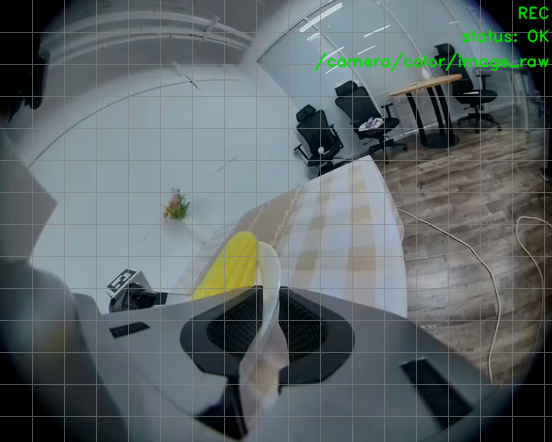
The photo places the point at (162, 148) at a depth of 682mm.
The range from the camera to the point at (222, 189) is 958mm.
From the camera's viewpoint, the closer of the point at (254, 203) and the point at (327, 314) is the point at (327, 314).
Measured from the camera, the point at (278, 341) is 113mm away.
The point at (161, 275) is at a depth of 582mm.
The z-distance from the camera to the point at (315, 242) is 185mm.
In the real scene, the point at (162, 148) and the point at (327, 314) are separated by 1184mm, point to point.
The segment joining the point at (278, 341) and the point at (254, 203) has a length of 1088mm.
